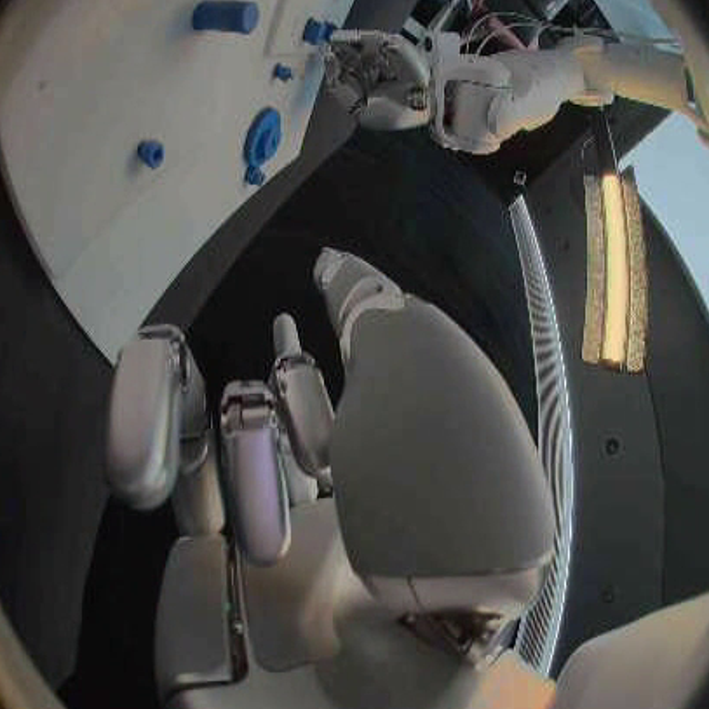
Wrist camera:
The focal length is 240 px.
**Question:** What is the range offset of the point at (173, 239) behind the point at (187, 152)?
**Answer:** 4.1 centimeters

**Question:** What is the range offset of the point at (497, 270) behind the point at (459, 291)?
**Answer:** 37.5 centimeters

**Question:** What is the range offset of the point at (540, 241) behind the point at (293, 175)?
**Answer:** 151.8 centimeters

**Question:** What distance is the point at (248, 220) from the camera at?
**Answer:** 34.0 centimeters

**Question:** Can you measure the point at (459, 291) to the point at (497, 270)?
**Answer:** 70.9 centimeters

